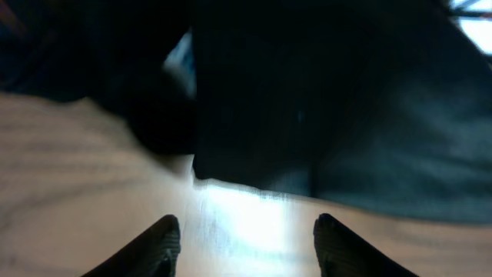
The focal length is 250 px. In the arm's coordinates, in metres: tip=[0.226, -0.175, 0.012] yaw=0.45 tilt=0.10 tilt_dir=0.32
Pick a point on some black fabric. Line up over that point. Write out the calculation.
Black fabric: pixel (344, 85)
Where the gripper would land: (240, 188)
Error right in the image ~ 0.040 m
Error up in the image ~ 0.048 m
Image right, in the arm's axes = (cos(yaw), sin(yaw)) = (cos(0.45), sin(0.45)) = (0.900, 0.435)
Image up, in the arm's axes = (-sin(yaw), cos(yaw)) = (-0.435, 0.900)
Move = error right * image right + error up * image up = 0.040 * (0.900, 0.435) + 0.048 * (-0.435, 0.900) = (0.015, 0.061) m
New position = tip + move = (0.226, -0.175) + (0.015, 0.061) = (0.241, -0.114) m
Distance to move = sqrt(0.015**2 + 0.061**2) = 0.063 m
Lined up before the move (within 0.02 m)? 0.063 >= 0.02, so no
